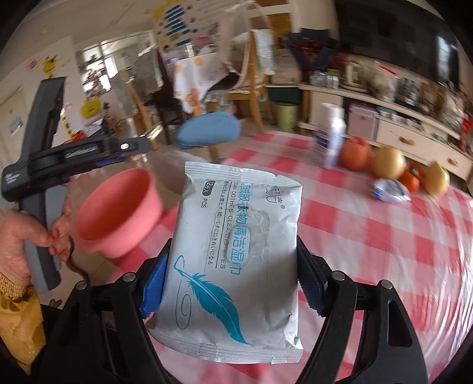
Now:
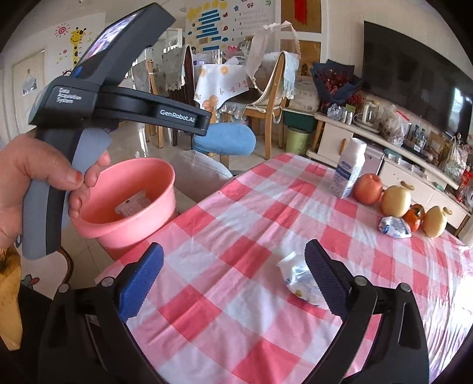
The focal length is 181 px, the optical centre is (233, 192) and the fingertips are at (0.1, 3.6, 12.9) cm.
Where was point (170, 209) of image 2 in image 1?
[157, 211]
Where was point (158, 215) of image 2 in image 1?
[146, 219]
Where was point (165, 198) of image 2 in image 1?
[149, 203]
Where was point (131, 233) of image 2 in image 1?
[123, 242]
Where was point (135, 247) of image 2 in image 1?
[130, 254]
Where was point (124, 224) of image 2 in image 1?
[115, 235]
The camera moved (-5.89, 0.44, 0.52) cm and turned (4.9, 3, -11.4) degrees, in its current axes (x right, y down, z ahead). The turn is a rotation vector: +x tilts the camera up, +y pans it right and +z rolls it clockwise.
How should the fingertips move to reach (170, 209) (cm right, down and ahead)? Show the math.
In image 1: (157, 211)
Lens distortion: too large to triangulate
Estimated depth: about 30.0 cm
Right of the camera: about -11.0 cm
Down from the camera: about 2.9 cm
Offset = (right, down, depth) - fingertips = (-11.0, 2.9, 30.0) - (0.1, 3.6, 12.9) = (-11.1, -0.7, 17.1) cm
If I closed now, would that point be between the fingertips? no
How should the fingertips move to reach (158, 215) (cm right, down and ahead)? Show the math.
In image 1: (146, 219)
Lens distortion: too large to triangulate
Estimated depth: about 27.0 cm
Right of the camera: about -11.9 cm
Down from the camera: about 3.6 cm
Offset = (right, down, depth) - fingertips = (-11.9, 3.6, 27.0) - (0.1, 3.6, 12.9) = (-12.0, 0.0, 14.1) cm
If I closed now, would that point be between the fingertips? no
